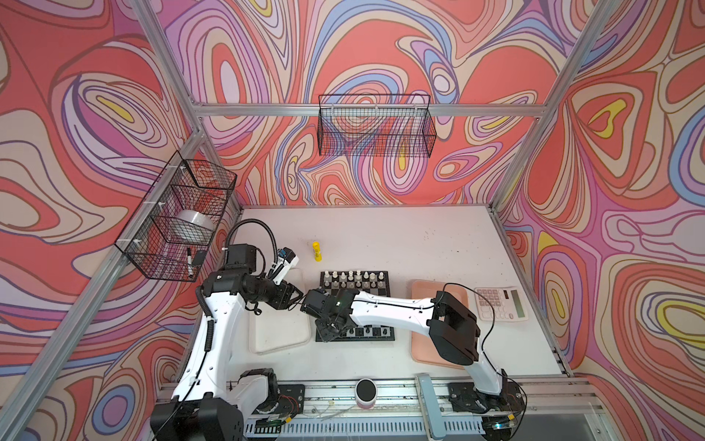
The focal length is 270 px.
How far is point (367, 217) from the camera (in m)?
1.263
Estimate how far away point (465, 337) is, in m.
0.503
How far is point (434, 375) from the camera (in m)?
0.788
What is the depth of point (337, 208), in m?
1.275
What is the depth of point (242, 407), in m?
0.509
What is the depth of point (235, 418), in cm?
41.5
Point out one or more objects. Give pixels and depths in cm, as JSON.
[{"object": "grey blue rail bracket", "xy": [429, 407], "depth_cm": 69.0}, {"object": "yellow glue stick", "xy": [316, 245], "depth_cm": 98.9}, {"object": "black pink round speaker", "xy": [365, 390], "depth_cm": 71.8}, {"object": "clear tape roll", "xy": [202, 219], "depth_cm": 74.6}]
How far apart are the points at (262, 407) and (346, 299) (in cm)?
36.9
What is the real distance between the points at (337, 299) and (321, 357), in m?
0.314
